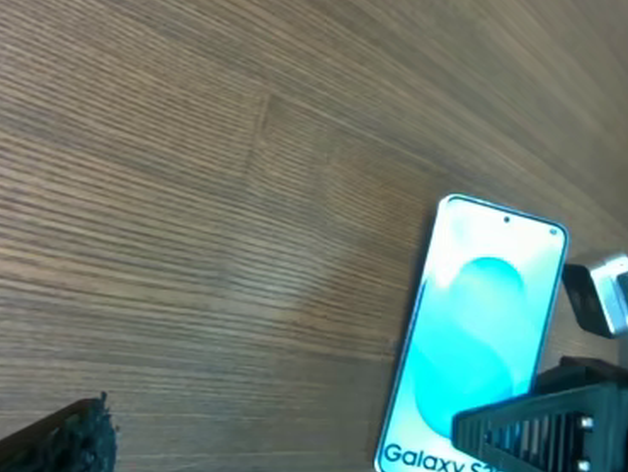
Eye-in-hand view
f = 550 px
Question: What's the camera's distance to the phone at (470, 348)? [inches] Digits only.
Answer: 10.7

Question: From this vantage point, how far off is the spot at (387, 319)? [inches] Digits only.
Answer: 11.1

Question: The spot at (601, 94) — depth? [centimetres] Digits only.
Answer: 43.0

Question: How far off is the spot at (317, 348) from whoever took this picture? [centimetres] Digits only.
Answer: 25.5

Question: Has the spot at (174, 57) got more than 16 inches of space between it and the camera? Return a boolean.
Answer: False

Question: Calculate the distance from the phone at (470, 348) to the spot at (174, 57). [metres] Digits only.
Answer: 0.189

